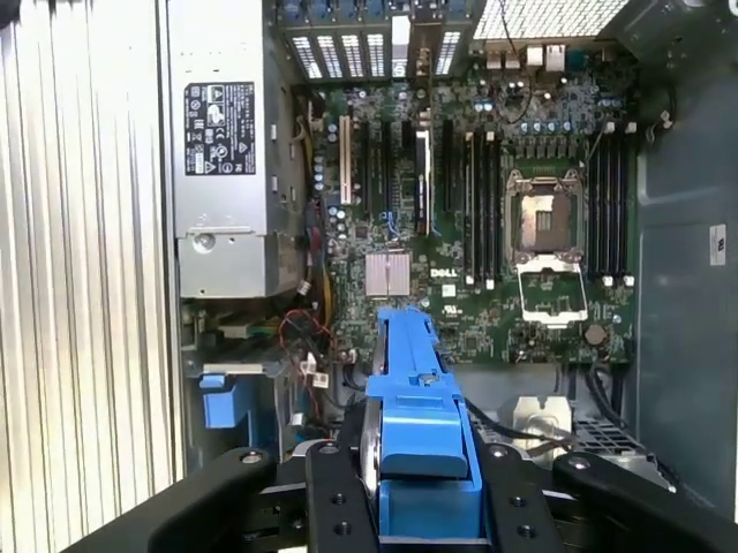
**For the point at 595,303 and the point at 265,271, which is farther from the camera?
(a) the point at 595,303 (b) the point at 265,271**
a

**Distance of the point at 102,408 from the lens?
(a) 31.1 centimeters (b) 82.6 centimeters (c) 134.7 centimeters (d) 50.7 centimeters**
d

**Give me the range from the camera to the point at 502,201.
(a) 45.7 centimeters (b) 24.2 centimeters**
a

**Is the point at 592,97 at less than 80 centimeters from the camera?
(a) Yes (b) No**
a

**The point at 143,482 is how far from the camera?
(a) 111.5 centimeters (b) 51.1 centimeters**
b

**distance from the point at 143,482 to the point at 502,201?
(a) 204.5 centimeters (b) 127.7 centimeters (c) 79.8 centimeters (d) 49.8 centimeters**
d

